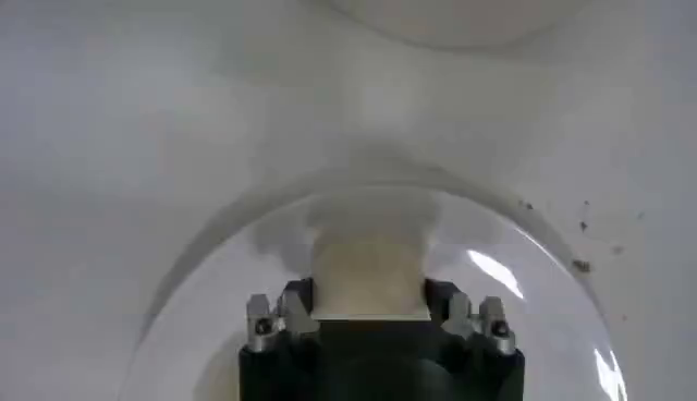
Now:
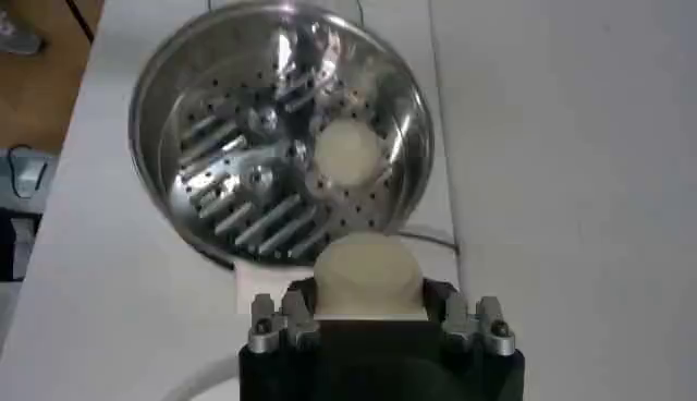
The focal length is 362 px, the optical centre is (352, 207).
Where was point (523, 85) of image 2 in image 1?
out of view
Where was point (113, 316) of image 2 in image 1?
[135, 67]
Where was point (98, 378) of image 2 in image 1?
[113, 170]
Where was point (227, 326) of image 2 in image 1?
[337, 111]
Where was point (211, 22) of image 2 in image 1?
out of view
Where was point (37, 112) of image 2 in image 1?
out of view
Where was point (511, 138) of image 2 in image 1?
out of view
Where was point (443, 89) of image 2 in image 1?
out of view
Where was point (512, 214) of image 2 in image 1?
out of view
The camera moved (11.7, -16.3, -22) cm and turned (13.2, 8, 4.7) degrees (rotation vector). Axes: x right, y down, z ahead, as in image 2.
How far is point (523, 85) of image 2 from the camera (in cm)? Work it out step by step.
In image 1: out of view, so can't triangulate
Depth ≈ 62.7 cm
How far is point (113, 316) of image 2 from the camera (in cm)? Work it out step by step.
In image 1: (135, 67)
Lens distortion: small
With the camera's turn undone = (135, 67) rotated by (-13.2, -8, -4.7) degrees = (67, 168)
Disparity in y = 168 - 316 = -148 px
Pixels from centre = 168 - 207 = -39 px
Depth = (focal length × move down - pixels from centre × move ahead) / disparity = (362 × (-16.3) - (-39) × (-22)) / (-148) = (-5900.6 - 858) / (-148) = -6758.6 / (-148) = 45.7 cm
